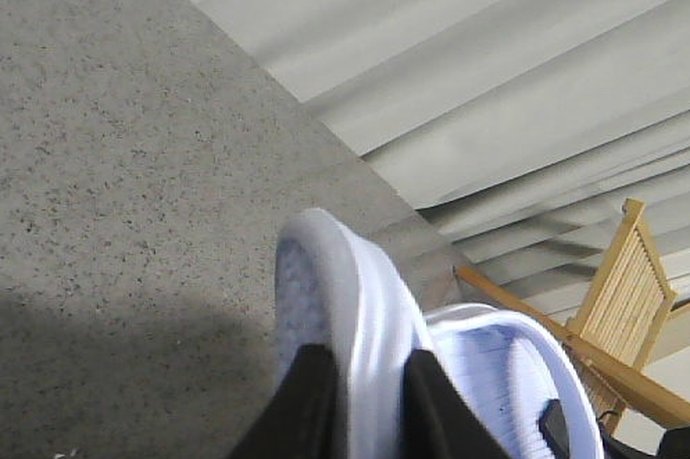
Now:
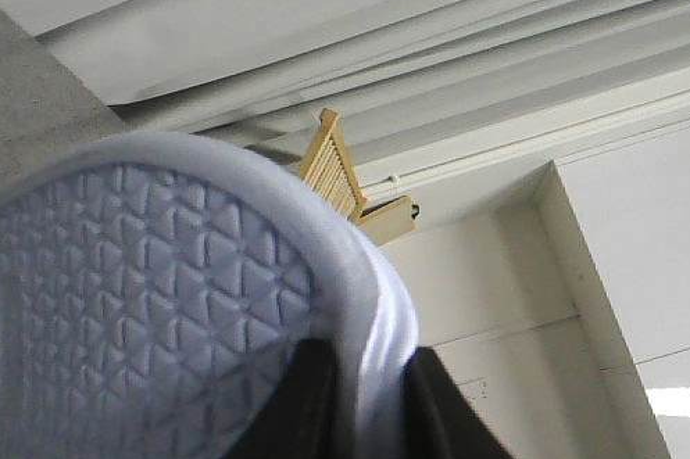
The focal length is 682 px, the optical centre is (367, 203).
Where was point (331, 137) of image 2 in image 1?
[636, 228]
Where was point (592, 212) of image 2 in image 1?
out of view
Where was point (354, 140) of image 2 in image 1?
[661, 229]
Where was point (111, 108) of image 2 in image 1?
[418, 212]
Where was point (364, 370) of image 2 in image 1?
moved
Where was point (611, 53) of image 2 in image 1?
out of view
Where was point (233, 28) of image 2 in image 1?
[531, 130]
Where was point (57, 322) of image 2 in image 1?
hidden
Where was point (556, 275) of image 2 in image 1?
out of view
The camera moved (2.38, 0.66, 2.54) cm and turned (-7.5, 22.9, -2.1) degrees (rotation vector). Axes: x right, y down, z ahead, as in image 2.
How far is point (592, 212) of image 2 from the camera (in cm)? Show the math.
Same point in image 1: out of view, so can't triangulate
Depth ≈ 157.0 cm
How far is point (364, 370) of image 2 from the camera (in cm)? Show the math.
Same point in image 1: it moved, so can't triangulate
Depth ≈ 10.2 cm
